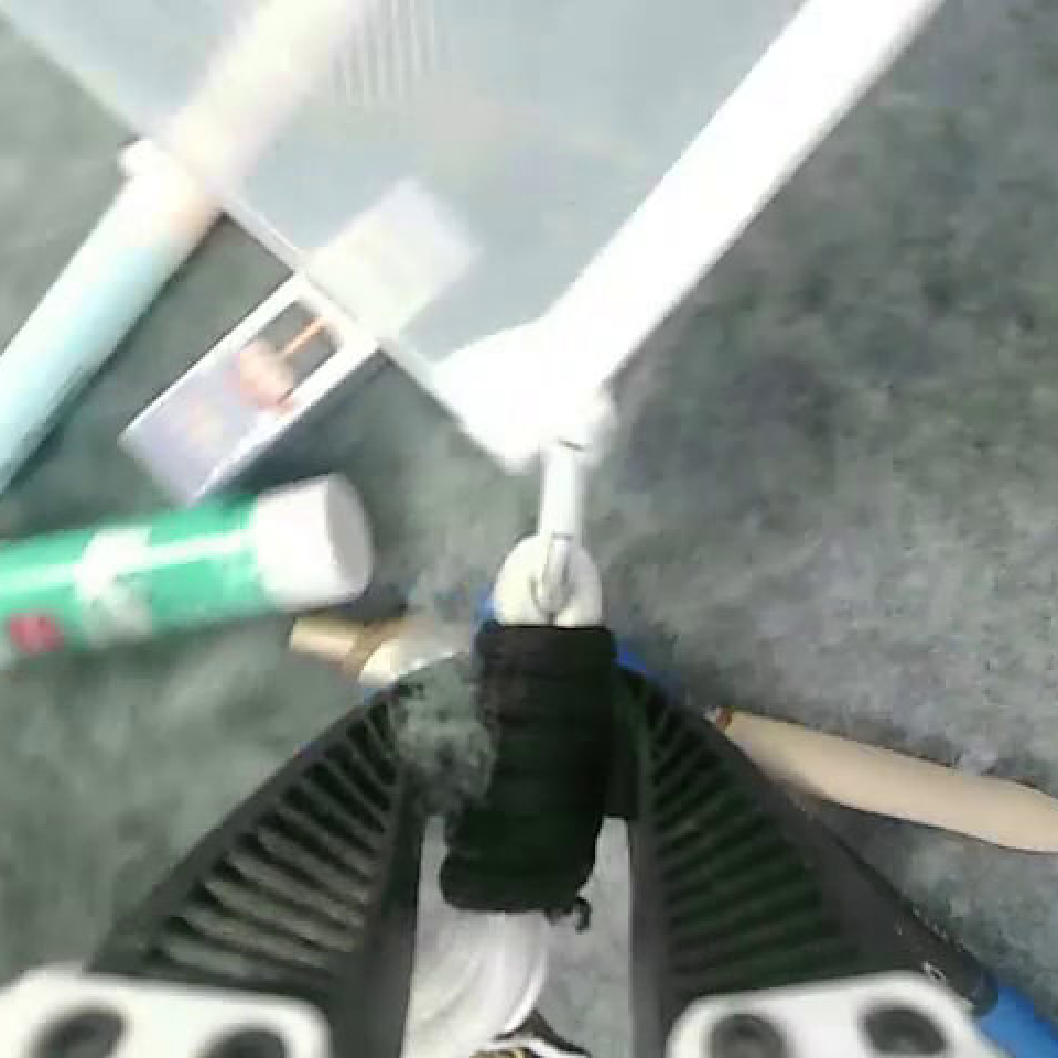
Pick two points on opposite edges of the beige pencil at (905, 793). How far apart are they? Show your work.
True span ≈ 1.1 cm
Edge pixels: (899, 819), (916, 757)
Span in pixels = sqrt((916 - 899)^2 + (819 - 757)^2) = 64 px
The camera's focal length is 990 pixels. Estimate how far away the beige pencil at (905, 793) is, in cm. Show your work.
Depth = focal length * true span / span in pixels = 990 * 1.1 / 64 = 17.0 cm
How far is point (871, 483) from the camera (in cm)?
16.4
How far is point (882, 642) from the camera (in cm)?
17.0
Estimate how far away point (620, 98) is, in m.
0.15
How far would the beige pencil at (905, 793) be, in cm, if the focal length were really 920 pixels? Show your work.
Depth = focal length * true span / span in pixels = 920 * 1.1 / 64 = 15.8 cm
